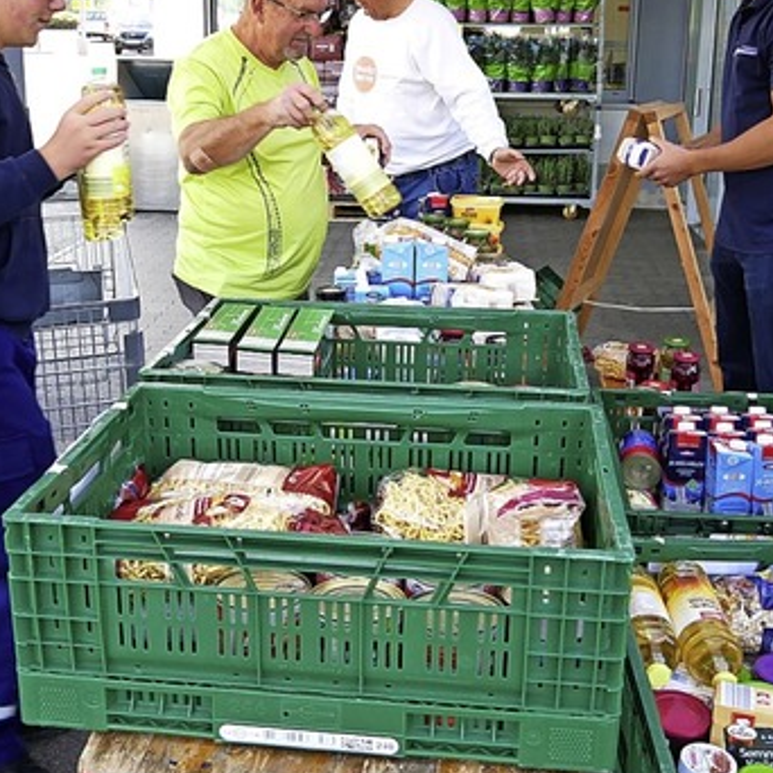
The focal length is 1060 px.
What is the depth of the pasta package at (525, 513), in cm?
190.7
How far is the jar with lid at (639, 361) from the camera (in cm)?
390.6
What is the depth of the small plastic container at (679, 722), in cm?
168.8
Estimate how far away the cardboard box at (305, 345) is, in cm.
247.9
